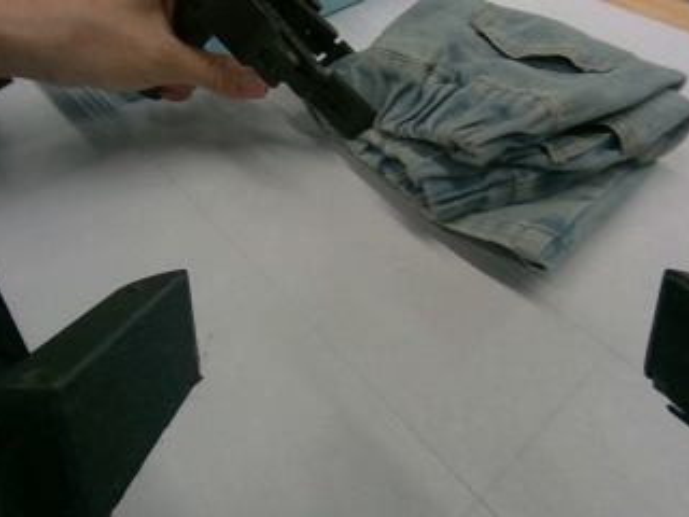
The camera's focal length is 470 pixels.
Quick one: depth of the spot at (100, 214), in inches?
Answer:
about 11.4in
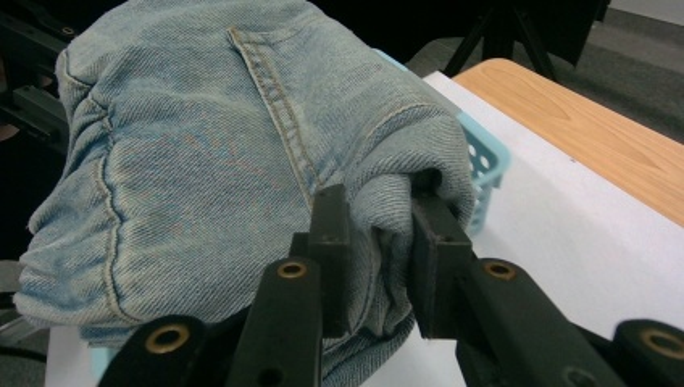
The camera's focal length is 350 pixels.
Quick one: depth of the spot at (558, 54), in inches?
Answer:
about 39.7in
